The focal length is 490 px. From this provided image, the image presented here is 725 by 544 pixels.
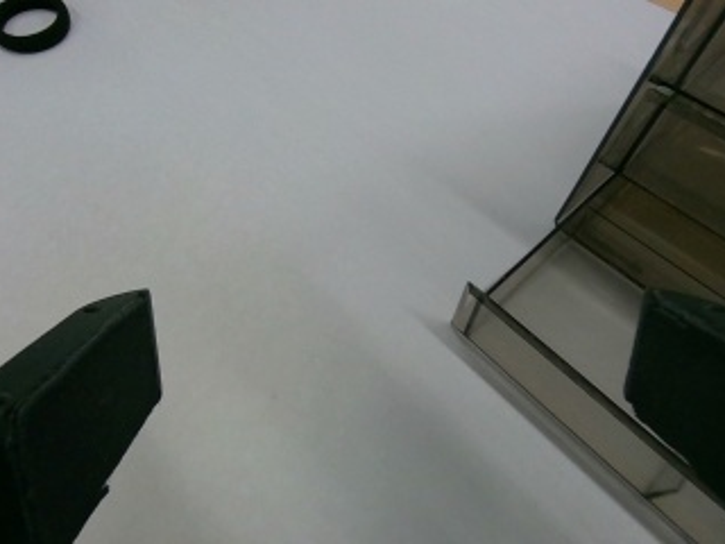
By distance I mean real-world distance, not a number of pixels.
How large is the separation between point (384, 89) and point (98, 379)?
21.9 centimetres

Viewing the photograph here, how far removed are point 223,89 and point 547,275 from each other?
0.585ft

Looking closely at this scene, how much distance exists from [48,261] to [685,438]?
207mm

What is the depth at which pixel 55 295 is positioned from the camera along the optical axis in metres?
0.179

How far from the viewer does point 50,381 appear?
0.059 m

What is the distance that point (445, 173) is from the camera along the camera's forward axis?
0.222 meters

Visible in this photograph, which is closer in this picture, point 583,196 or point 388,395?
point 388,395

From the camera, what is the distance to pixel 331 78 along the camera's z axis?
25.5 centimetres

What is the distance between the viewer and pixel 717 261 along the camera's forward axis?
0.540 feet

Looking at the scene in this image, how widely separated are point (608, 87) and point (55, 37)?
298 mm

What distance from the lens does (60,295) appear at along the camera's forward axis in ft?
0.588

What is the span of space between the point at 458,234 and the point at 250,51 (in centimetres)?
15.8

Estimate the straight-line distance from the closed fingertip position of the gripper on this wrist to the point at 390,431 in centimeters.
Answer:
6.5

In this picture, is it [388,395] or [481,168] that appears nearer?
[388,395]

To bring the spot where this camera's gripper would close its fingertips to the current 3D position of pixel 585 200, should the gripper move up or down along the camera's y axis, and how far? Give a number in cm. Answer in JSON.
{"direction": "up", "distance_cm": 3.3}

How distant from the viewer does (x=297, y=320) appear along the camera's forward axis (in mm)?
179

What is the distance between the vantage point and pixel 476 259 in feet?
0.647

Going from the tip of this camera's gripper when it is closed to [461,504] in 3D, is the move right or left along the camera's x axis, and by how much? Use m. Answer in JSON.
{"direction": "right", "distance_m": 0.025}

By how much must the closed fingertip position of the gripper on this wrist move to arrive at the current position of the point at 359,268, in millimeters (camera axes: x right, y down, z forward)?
(-6, -8, 80)

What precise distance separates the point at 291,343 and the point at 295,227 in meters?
0.052

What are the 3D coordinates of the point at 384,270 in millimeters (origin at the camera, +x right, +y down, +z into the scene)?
(8, 0, 192)

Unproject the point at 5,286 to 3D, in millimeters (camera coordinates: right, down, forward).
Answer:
(-135, 6, 181)

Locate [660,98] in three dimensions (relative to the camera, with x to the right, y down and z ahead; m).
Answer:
(0.089, -0.052, 0.149)

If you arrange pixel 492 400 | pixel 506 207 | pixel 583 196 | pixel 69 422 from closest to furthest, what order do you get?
pixel 69 422 → pixel 492 400 → pixel 583 196 → pixel 506 207

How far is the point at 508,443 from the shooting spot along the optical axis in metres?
0.159

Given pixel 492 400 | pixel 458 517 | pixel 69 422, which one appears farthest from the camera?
pixel 492 400

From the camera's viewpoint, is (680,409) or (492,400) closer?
(680,409)
